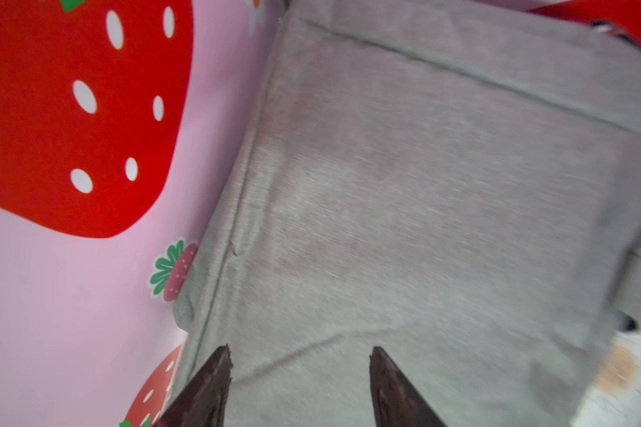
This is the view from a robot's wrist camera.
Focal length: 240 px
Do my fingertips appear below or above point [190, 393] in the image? Above
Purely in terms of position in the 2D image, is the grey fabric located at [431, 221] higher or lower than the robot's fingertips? Higher
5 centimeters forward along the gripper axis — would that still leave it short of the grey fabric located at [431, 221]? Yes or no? Yes
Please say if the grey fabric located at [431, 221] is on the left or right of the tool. Right
